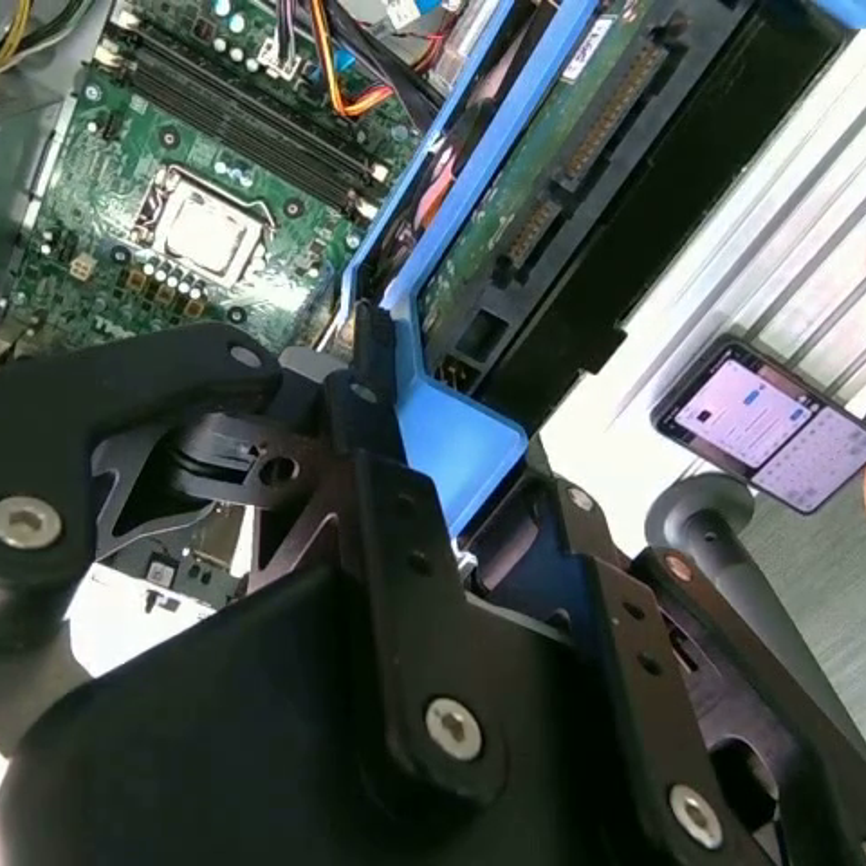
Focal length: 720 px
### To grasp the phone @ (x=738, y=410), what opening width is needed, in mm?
Roughly 78 mm.

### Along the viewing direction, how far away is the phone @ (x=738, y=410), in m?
It's roughly 0.481 m from the lens.

